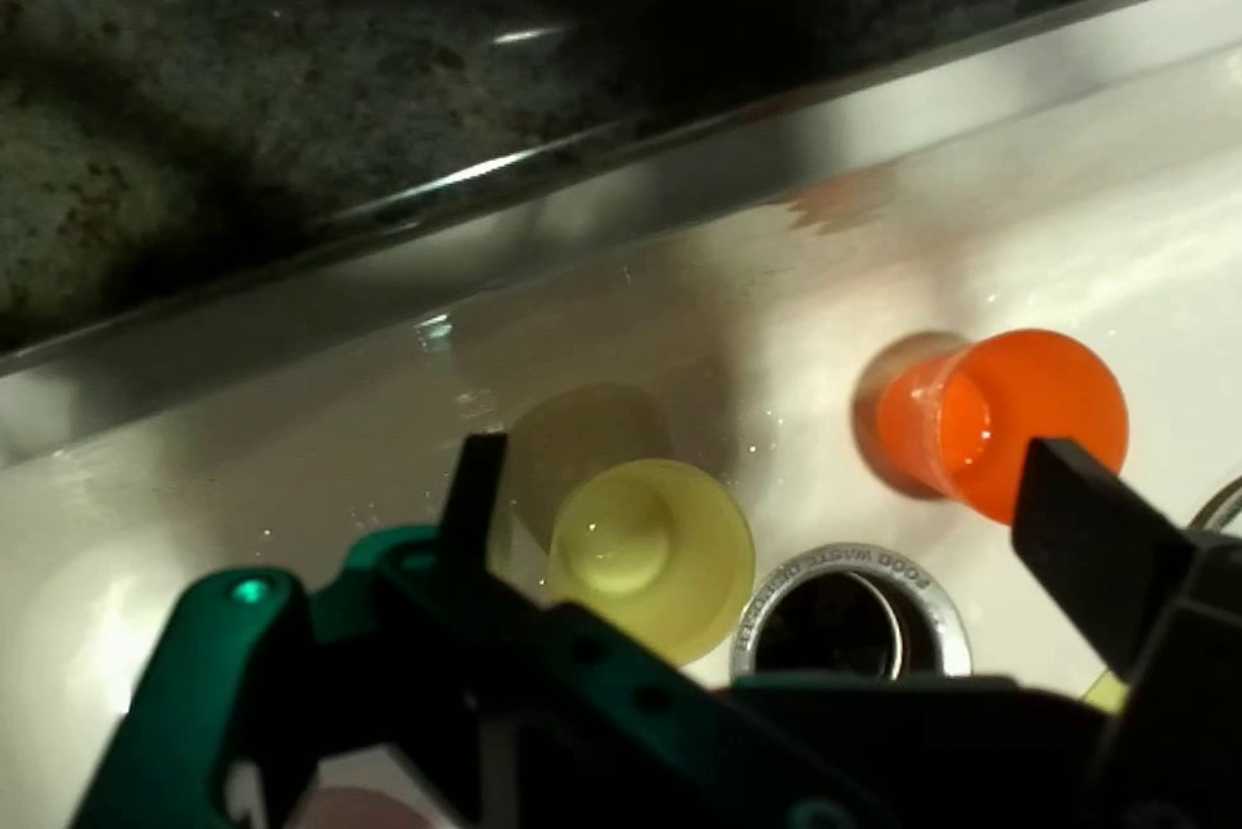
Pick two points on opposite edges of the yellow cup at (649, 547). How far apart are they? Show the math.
True span ≈ 7.5 cm
Edges: (564, 502), (745, 598)
Apparent span = √((745 - 564)² + (598 - 502)²) = 205 px
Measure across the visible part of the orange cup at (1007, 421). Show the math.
True span ≈ 9.1 cm
Edges: (904, 471), (1109, 372)
Apparent span = √((1109 - 904)² + (471 - 372)²) = 228 px
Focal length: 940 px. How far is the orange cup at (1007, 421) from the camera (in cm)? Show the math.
Distance from the camera = focal length · true span / apparent span = 940 · 9.1 / 228 = 37.5 cm
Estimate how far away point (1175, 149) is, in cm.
43.1
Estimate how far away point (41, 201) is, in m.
0.20
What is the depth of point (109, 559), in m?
0.40
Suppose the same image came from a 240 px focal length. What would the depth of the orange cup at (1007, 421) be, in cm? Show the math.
Distance from the camera = focal length · true span / apparent span = 240 · 9.1 / 228 = 9.6 cm
